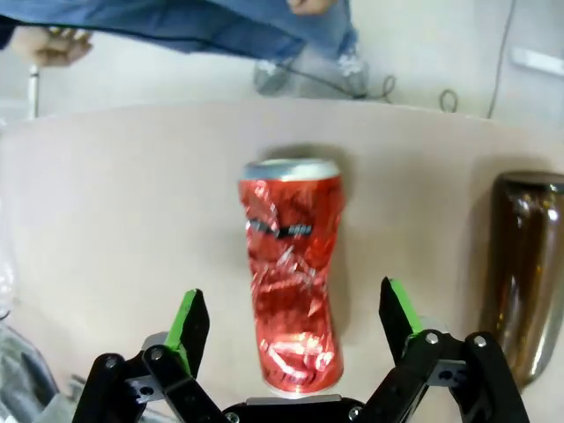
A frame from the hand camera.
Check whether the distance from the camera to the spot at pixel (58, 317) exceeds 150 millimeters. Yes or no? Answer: Yes
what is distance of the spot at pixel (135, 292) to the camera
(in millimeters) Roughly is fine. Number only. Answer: 245
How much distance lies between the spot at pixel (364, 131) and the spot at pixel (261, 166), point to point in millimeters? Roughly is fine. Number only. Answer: 63
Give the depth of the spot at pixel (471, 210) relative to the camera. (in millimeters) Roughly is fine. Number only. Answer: 161
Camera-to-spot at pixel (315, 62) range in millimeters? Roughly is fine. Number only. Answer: 846
